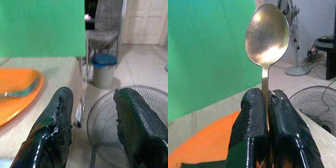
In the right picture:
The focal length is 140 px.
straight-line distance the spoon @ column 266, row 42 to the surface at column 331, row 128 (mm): 749
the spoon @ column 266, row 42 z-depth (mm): 118
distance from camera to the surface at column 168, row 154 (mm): 293
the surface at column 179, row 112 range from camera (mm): 380
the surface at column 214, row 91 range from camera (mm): 403
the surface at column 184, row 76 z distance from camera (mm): 357
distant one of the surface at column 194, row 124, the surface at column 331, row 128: surface at column 331, row 128
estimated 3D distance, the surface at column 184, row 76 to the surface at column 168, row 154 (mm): 174
